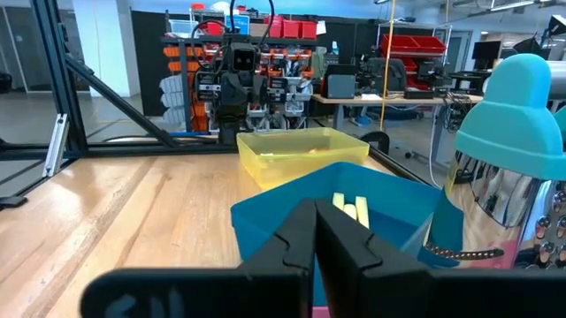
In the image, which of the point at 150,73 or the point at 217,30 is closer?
the point at 217,30

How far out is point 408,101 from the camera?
2429mm

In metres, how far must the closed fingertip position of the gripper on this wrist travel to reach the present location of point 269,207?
0.291

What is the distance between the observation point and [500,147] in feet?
0.601

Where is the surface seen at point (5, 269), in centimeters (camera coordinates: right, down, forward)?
(-32.6, 12.8, 33.3)

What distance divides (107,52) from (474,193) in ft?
16.909

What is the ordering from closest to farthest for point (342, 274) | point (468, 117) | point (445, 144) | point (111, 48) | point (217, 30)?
point (342, 274)
point (468, 117)
point (217, 30)
point (445, 144)
point (111, 48)

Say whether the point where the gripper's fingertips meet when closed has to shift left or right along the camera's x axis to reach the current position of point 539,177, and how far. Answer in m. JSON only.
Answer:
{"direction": "right", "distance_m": 0.142}

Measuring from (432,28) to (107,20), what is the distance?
509.3cm

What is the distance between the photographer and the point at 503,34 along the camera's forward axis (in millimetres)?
4806

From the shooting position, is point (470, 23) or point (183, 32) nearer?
point (183, 32)

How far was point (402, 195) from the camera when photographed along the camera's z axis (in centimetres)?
44.0

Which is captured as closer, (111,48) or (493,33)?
(111,48)

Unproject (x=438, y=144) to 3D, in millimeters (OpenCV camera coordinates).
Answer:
(1582, -163, 2938)

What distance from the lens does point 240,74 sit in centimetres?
57.1

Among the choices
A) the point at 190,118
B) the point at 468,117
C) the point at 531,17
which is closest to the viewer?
the point at 468,117

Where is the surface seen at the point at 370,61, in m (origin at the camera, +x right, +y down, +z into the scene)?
(0.918, -1.063, 3.068)

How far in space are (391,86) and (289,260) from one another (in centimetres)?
325.8

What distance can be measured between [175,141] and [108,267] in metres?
0.427

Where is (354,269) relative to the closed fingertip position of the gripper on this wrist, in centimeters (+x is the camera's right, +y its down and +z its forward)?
(0.4, 0.5, -4.8)

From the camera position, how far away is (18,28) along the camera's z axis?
4.526 meters

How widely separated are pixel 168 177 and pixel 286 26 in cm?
188.5

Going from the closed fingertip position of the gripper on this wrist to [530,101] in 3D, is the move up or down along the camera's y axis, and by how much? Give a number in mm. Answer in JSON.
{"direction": "up", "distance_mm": 54}

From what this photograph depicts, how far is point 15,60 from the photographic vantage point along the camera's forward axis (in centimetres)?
463.8

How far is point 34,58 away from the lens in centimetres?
471.3

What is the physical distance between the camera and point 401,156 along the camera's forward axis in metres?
3.304

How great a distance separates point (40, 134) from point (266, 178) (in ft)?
11.828
